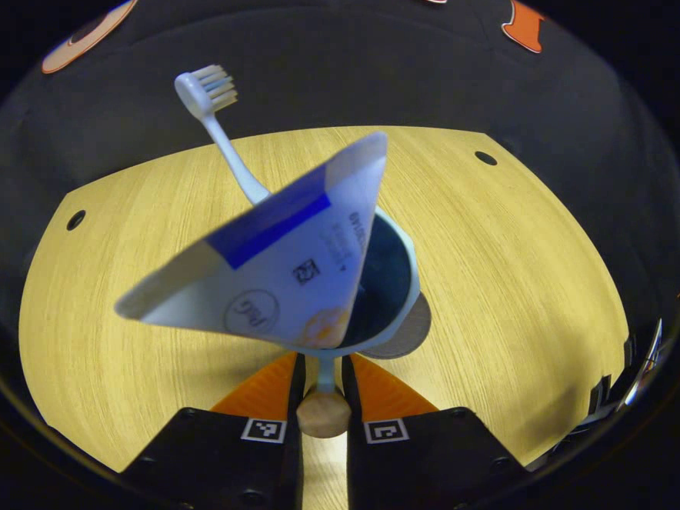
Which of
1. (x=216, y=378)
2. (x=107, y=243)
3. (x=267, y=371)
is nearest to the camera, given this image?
(x=267, y=371)

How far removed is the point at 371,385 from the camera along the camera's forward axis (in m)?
0.101

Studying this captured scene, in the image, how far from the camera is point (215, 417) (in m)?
0.065

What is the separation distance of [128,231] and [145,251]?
0.081 metres

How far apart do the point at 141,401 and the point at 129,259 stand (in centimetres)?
21.9

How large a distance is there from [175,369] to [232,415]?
0.176m

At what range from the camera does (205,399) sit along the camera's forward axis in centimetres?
16.7

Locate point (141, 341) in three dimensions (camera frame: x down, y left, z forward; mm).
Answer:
(113, 216, 190)

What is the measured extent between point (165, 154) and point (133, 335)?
19.63 inches

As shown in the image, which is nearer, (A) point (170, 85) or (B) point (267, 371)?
(B) point (267, 371)

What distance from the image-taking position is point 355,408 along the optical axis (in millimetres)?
83

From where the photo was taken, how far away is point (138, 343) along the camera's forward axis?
0.615 feet

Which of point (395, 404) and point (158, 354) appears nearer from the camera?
point (395, 404)

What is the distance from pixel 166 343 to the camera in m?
0.196

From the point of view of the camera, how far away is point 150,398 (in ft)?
0.502

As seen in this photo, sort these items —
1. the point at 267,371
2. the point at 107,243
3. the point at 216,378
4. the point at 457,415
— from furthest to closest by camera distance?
the point at 107,243, the point at 216,378, the point at 267,371, the point at 457,415

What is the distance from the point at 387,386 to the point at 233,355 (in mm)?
163

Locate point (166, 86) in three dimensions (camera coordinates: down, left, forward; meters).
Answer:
(-0.404, 0.349, 0.294)

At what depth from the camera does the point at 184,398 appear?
164 mm

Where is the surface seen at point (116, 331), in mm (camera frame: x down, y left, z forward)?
(109, 264, 188)

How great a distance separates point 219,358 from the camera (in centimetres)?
19.6

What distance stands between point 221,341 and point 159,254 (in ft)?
0.546
